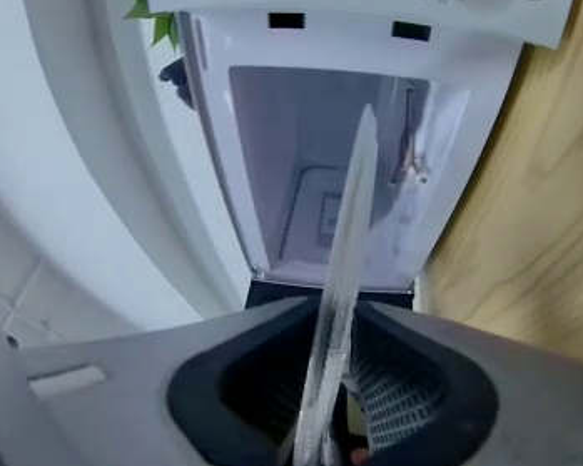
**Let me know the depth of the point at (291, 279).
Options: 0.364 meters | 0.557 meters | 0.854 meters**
0.364 meters

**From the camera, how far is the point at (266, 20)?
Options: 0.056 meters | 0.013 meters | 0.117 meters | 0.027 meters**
0.117 meters

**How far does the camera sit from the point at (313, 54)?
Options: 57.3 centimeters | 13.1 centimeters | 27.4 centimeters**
13.1 centimeters

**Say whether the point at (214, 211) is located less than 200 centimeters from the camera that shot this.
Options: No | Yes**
Yes

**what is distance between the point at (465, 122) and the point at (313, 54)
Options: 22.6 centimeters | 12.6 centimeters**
12.6 centimeters

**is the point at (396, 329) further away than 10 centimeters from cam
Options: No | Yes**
No

